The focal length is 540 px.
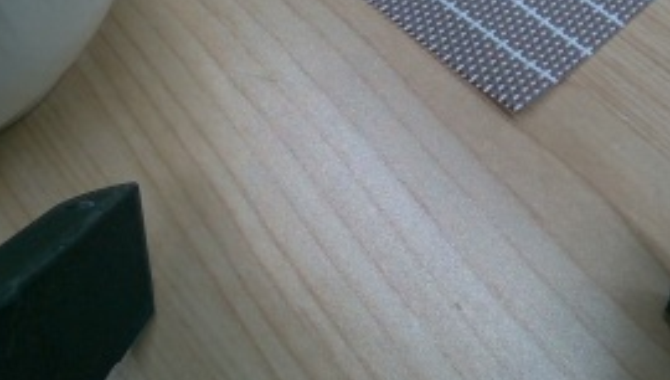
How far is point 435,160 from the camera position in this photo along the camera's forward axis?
0.109 m

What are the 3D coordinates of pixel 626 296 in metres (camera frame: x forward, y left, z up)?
(0.096, -0.053, -0.019)

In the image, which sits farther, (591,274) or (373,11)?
(373,11)

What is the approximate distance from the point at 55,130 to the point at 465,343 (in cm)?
9.4

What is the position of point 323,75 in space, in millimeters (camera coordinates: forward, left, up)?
(119, 2, 25)

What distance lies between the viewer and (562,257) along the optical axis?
99mm

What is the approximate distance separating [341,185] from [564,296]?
47 mm

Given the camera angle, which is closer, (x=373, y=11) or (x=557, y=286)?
(x=557, y=286)

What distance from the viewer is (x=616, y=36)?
11.9 centimetres

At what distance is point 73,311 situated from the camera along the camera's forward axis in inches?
2.64

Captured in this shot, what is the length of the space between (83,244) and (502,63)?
0.296 ft

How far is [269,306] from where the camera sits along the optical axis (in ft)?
0.326

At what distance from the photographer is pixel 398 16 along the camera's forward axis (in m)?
0.124

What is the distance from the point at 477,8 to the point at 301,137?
5.2 centimetres

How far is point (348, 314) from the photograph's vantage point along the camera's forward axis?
0.098 m

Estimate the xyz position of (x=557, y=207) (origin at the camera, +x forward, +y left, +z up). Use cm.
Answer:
(10.3, -4.3, -0.3)

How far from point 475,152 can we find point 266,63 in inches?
1.97

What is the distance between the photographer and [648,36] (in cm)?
11.8

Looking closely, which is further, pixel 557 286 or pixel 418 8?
pixel 418 8

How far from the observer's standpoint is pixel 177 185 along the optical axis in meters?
0.111

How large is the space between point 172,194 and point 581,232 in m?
0.080
